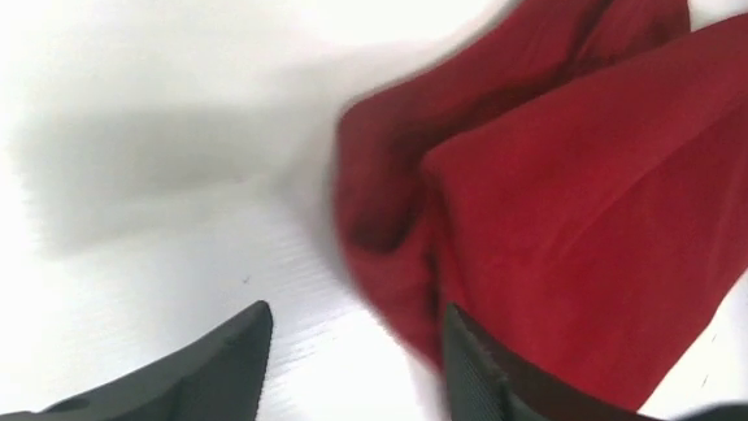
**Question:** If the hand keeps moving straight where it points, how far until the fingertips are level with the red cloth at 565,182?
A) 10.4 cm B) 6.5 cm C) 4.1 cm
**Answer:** B) 6.5 cm

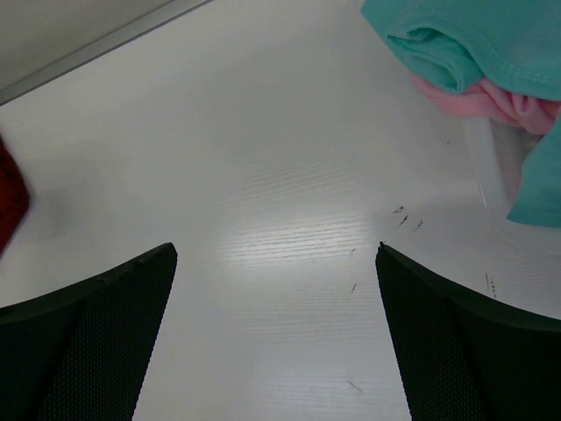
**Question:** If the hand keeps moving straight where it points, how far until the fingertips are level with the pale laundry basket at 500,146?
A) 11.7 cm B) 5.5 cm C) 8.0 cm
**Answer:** C) 8.0 cm

